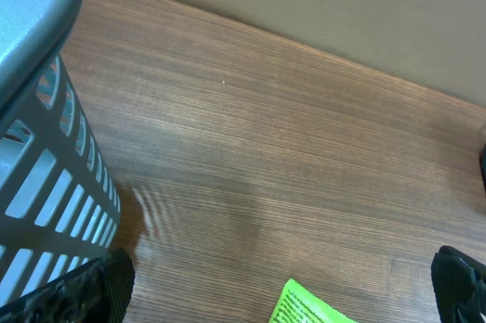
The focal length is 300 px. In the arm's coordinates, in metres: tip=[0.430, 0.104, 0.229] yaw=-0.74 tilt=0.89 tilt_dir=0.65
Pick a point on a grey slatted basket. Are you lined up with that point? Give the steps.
Grey slatted basket: at (53, 200)
Going straight down, the gripper lands at: (231, 280)
Gap right in the image ≈ -0.098 m
Gap up in the image ≈ 0.030 m
Image right, in the arm's axes = (cos(yaw), sin(yaw)) = (cos(-0.74), sin(-0.74)) = (0.738, -0.674)
Image up, in the arm's axes = (-sin(yaw), cos(yaw)) = (0.674, 0.738)
Move = gap right × image right + gap up × image up = -0.098 × (0.738, -0.674) + 0.030 × (0.674, 0.738) = (-0.052, 0.088) m
Target = tip + move = (0.430, 0.104) + (-0.052, 0.088) = (0.378, 0.192) m
Distance to move = √((-0.052)² + 0.088²) = 0.102 m
Lined up (within 0.02 m)? 0.102 ≥ 0.02, so no
